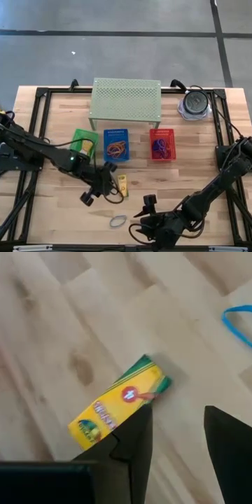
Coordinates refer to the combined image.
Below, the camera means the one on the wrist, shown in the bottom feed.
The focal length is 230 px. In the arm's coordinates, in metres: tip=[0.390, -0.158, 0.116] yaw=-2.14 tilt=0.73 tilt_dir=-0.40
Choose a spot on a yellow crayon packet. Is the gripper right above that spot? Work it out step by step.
Yellow crayon packet: pixel (120, 402)
Where the gripper would land: (186, 440)
Gap right in the image ≈ -0.056 m
Gap up in the image ≈ 0.032 m
Image right, in the arm's axes = (cos(yaw), sin(yaw)) = (cos(-2.14), sin(-2.14)) = (-0.539, -0.842)
Image up, in the arm's axes = (-sin(yaw), cos(yaw)) = (0.842, -0.539)
Move = gap right × image right + gap up × image up = -0.056 × (-0.539, -0.842) + 0.032 × (0.842, -0.539) = (0.057, 0.030) m
New position = tip + move = (0.390, -0.158) + (0.057, 0.030) = (0.447, -0.128) m
Length of the move = √(0.057² + 0.030²) = 0.064 m
Lined up (within 0.02 m)? 0.064 ≥ 0.02, so no
